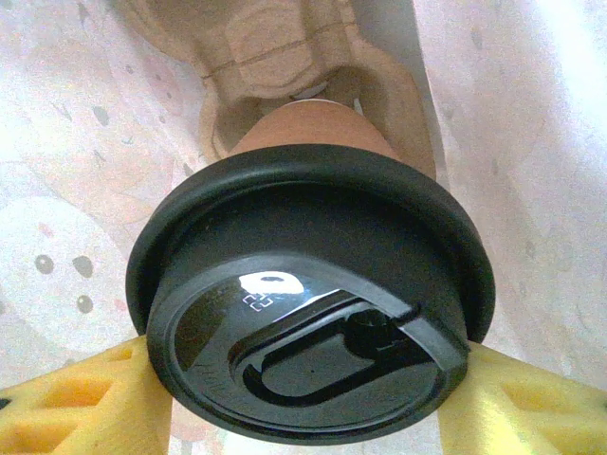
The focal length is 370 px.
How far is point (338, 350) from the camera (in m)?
0.082
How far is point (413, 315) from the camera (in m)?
0.069
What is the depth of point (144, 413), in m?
0.077
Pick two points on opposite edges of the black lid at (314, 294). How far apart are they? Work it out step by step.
Physical span ≈ 8.9 cm
Edge pixels: (127, 294), (493, 294)
Span in pixels = 493 - 127 = 366 px
